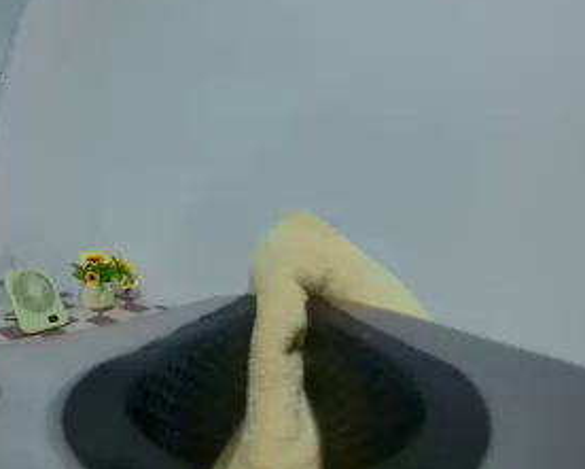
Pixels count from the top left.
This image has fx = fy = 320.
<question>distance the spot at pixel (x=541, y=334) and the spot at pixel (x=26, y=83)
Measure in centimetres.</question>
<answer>About 187.7 cm apart.</answer>
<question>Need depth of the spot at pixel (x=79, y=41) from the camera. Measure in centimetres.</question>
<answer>About 107.1 cm.</answer>
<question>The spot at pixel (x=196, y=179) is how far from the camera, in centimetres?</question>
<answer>92.7 cm or so.</answer>
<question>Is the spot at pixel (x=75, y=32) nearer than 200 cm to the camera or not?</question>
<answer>yes</answer>
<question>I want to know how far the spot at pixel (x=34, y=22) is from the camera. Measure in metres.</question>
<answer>Roughly 0.898 m.</answer>
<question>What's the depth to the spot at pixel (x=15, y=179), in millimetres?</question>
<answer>Close to 1000 mm.</answer>
